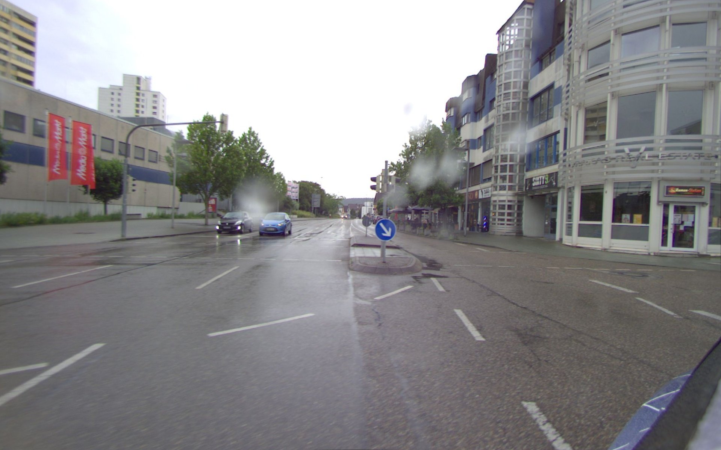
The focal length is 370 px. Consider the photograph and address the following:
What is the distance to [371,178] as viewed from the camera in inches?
493

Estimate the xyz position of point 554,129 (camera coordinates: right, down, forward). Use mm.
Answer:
(13076, -6224, 25295)

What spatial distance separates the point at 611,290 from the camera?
7.99 m

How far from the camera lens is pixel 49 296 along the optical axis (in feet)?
20.3

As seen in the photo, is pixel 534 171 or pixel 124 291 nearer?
pixel 124 291

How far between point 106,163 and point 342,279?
3647 centimetres

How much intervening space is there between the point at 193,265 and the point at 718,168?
68.9ft

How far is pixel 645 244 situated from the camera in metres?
17.3

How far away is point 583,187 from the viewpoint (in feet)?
64.8

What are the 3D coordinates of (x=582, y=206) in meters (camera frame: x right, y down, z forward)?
(11.66, -0.96, 19.73)

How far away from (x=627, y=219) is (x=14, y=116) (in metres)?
44.8

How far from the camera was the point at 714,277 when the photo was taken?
34.1 feet

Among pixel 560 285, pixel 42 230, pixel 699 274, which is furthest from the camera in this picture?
pixel 42 230

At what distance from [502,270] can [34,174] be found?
40.3 meters

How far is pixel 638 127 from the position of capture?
21.3m

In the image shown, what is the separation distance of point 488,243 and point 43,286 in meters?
18.3

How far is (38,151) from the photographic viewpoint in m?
33.1

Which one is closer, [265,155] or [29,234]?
[29,234]

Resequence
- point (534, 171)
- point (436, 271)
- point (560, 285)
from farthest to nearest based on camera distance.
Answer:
point (534, 171), point (436, 271), point (560, 285)

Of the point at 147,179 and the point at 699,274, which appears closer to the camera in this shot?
the point at 699,274

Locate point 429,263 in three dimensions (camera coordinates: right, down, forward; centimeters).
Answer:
(212, 115, 1153)

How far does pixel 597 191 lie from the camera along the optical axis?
21.7m

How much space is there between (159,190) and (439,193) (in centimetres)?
3789
